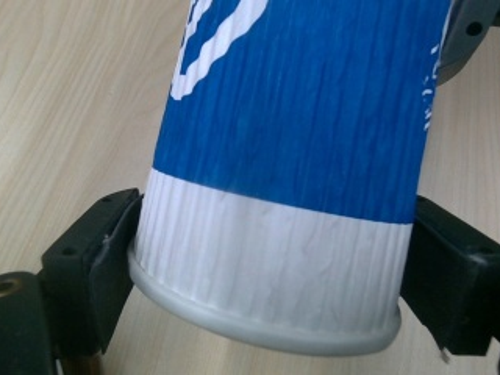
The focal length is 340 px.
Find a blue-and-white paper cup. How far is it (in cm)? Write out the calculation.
Position in the image: (269, 250)
Edges: (158, 143), (416, 183)
Size in the image = √((416 - 158)² + (183 - 143)²) = 261 px
Physical size ≈ 5.3 cm
Distance = focal length × physical size / size in the image = 340 × 5.3 / 261 = 6.9 cm
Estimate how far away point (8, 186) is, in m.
0.23
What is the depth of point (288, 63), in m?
0.06
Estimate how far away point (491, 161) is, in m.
0.22
